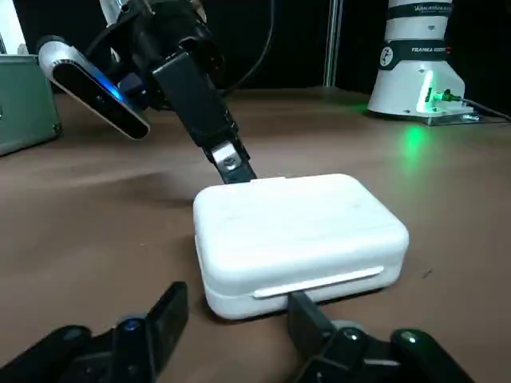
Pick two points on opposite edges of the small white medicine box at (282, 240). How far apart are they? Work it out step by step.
Actual span ≈ 10.6 cm
Opposite edges: (199, 258), (396, 218)
Apparent span = √((396 - 199)² + (258 - 218)²) = 201 px
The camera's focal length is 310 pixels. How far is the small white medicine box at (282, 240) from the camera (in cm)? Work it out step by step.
Depth = focal length · actual span / apparent span = 310 · 10.6 / 201 = 16.3 cm
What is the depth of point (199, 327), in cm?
15.0
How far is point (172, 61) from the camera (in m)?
0.189
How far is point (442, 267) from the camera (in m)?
0.194
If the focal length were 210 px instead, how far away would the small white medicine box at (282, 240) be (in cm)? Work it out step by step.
Depth = focal length · actual span / apparent span = 210 · 10.6 / 201 = 11.1 cm
